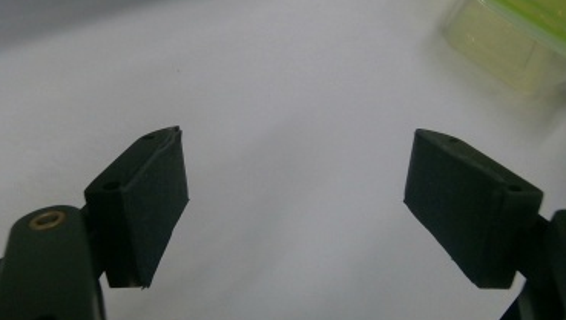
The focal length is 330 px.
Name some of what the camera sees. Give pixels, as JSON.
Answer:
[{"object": "green container", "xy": [540, 13]}]

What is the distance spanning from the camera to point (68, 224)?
68mm

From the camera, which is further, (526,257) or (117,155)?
(117,155)

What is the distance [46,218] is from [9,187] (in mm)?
95

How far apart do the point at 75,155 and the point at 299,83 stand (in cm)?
12.9

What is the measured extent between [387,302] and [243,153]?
10.4cm

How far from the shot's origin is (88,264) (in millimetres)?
58

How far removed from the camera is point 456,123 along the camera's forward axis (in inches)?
9.02

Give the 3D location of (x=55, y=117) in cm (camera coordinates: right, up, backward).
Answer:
(-11.0, 2.1, -15.7)

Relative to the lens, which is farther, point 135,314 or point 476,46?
point 476,46

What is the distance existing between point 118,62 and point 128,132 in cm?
4.5

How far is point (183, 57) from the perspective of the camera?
192mm

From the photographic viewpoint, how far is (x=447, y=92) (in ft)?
0.784

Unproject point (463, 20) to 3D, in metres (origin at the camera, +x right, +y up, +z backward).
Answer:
(0.150, 0.116, -0.278)

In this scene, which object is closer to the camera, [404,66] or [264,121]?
[264,121]

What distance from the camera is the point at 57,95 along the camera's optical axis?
0.529ft

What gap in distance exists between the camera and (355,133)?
20.2cm

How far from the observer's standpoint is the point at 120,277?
0.254 ft
